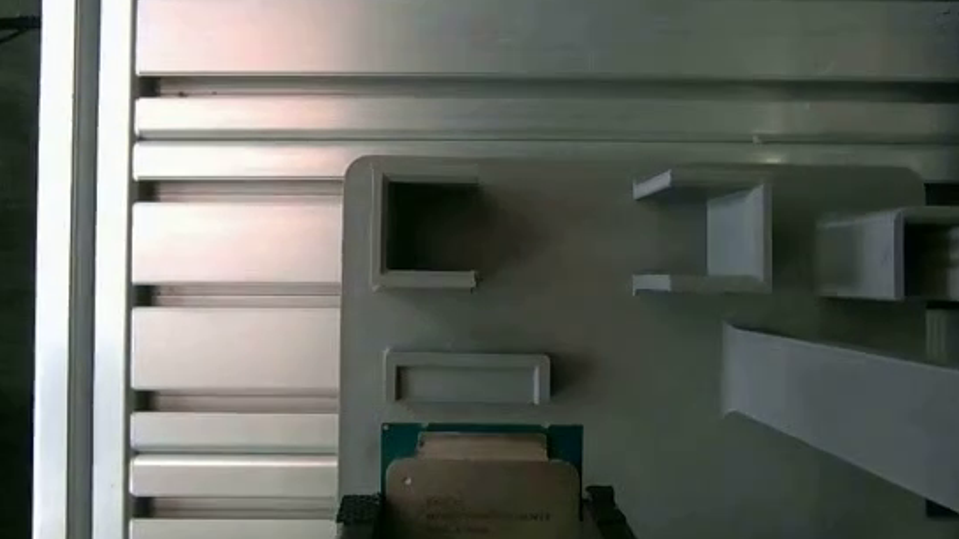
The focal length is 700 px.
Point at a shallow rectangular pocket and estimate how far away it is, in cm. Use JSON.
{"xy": [466, 377], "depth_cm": 24.6}
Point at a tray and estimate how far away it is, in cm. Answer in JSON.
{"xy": [654, 383], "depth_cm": 25.7}
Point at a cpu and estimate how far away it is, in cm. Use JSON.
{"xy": [483, 536], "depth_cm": 15.0}
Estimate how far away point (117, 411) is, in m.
0.263
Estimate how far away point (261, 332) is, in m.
0.264
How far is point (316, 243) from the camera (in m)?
0.265
